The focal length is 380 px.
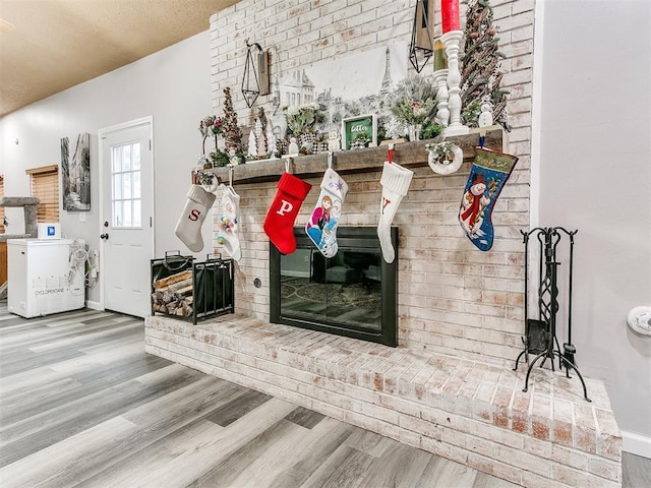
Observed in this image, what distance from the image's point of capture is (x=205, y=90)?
3391 millimetres

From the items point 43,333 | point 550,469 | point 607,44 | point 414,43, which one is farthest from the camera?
point 43,333

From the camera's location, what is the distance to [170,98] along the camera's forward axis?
368 cm

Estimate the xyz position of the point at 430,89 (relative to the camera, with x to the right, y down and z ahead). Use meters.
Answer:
(0.57, -0.84, 2.07)

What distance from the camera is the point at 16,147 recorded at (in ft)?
18.8

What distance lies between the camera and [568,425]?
1.39 meters

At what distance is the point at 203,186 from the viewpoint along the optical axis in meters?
2.75

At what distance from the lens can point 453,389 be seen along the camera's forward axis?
65.3 inches

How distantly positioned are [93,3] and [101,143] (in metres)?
1.76

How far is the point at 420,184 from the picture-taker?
2127 millimetres

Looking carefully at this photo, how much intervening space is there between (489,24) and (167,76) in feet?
9.92

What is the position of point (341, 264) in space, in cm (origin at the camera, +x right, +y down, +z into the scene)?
(10, 13, 243)

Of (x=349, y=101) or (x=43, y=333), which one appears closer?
(x=349, y=101)

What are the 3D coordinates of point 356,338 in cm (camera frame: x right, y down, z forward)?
(19, 57, 230)

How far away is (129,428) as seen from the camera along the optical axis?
1.86 meters

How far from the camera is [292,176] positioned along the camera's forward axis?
2.33 metres

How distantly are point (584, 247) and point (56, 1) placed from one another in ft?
13.1

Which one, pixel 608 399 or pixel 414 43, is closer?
pixel 608 399

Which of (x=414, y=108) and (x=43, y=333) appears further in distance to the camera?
(x=43, y=333)

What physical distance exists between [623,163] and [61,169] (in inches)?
224

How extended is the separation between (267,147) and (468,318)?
1.71m

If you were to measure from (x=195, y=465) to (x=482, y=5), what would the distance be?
2.48m

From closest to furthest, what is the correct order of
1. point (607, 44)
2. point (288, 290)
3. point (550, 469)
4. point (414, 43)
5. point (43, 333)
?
point (550, 469)
point (607, 44)
point (414, 43)
point (288, 290)
point (43, 333)
